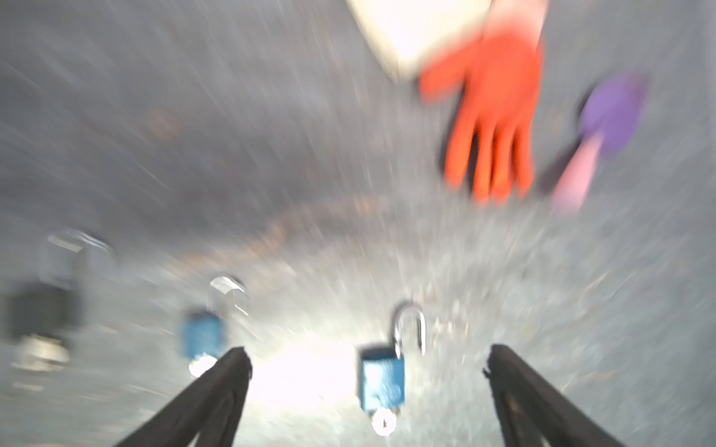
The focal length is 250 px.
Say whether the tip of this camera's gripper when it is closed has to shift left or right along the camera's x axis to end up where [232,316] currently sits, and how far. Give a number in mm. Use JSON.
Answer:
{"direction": "left", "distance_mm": 100}

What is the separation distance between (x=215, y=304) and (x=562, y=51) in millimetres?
449

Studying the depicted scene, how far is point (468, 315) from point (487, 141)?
0.521 feet

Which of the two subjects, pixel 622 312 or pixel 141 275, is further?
pixel 622 312

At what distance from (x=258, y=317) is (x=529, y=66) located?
0.345 metres

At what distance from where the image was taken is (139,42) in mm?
193

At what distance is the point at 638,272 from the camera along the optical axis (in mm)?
308

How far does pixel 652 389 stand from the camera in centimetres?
29.8

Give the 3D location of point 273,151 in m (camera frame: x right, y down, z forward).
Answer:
(-0.075, -0.055, 0.211)

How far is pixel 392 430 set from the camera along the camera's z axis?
0.714 feet

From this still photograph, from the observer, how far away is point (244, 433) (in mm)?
190

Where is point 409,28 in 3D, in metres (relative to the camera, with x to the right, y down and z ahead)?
(0.046, -0.176, 0.246)

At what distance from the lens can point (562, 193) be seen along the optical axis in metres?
0.242

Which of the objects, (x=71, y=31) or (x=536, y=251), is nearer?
(x=71, y=31)

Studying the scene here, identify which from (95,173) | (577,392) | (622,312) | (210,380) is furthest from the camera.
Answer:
(622,312)

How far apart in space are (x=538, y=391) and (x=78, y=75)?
314 mm

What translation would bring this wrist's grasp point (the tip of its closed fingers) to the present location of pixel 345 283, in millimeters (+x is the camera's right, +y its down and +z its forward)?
(-14, 0, 124)

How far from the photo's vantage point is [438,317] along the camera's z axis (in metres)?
0.236

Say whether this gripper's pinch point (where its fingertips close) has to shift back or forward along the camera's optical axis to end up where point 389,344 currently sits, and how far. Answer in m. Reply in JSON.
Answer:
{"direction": "forward", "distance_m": 0.129}

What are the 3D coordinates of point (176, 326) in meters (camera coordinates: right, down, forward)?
(-0.137, 0.074, 0.185)

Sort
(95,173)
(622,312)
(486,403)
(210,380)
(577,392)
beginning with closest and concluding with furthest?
(210,380), (95,173), (486,403), (577,392), (622,312)

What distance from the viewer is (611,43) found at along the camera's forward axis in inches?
12.92

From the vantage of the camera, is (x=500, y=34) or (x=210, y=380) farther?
(x=500, y=34)

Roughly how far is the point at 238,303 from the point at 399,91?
22.7 cm

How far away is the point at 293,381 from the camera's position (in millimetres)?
201

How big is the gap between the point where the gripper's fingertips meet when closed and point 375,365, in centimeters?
14.1

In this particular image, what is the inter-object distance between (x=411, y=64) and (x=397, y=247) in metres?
0.166
